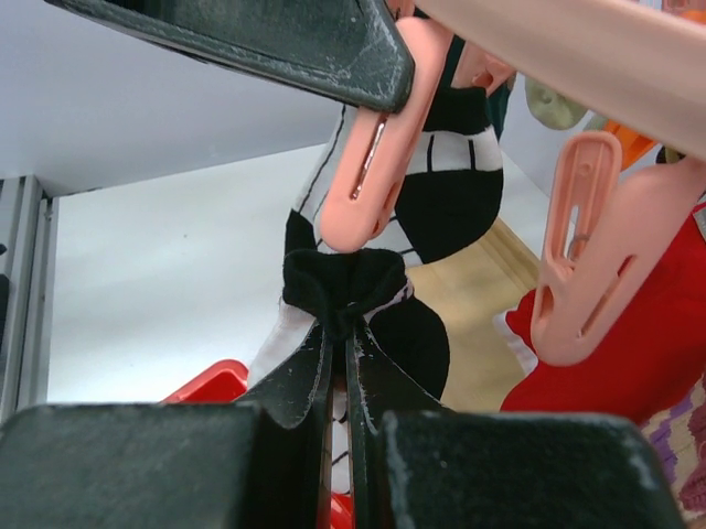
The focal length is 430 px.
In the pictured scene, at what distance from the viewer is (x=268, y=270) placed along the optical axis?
1.843 feet

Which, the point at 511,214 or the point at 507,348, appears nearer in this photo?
the point at 507,348

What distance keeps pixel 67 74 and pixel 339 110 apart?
0.404 m

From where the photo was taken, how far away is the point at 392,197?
0.114 m

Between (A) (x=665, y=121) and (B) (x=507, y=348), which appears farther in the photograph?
(B) (x=507, y=348)

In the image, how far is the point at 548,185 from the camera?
654mm

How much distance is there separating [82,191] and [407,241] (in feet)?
2.310

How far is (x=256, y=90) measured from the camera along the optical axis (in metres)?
0.686

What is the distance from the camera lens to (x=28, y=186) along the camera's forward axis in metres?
0.646

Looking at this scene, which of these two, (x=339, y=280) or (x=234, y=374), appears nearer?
(x=339, y=280)

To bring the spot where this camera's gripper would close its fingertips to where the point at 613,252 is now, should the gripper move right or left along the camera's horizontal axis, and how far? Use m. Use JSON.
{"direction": "right", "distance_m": 0.059}

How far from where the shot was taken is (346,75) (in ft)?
0.333

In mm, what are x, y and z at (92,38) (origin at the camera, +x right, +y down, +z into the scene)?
(-344, -303, 563)

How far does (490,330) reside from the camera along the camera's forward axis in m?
0.506

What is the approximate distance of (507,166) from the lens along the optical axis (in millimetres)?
703

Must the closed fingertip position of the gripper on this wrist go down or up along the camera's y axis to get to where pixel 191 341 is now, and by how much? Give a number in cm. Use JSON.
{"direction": "down", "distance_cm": 6.3}

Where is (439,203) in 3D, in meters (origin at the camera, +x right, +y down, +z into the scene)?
(0.036, -0.027, 0.181)

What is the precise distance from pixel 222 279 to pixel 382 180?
1.574 ft

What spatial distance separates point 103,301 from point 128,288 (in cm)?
3.2

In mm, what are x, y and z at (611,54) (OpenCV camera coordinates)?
(41, -34, 68)

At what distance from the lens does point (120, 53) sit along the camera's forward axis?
586 millimetres

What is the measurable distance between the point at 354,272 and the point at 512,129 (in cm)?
65.8

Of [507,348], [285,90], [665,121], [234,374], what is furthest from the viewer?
[285,90]

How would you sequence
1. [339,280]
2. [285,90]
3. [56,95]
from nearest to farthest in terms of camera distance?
[339,280], [56,95], [285,90]

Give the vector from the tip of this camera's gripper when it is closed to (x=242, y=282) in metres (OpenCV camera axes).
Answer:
(-0.137, -0.002, 0.398)

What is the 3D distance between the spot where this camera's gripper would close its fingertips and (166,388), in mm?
378

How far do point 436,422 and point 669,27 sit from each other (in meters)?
0.068
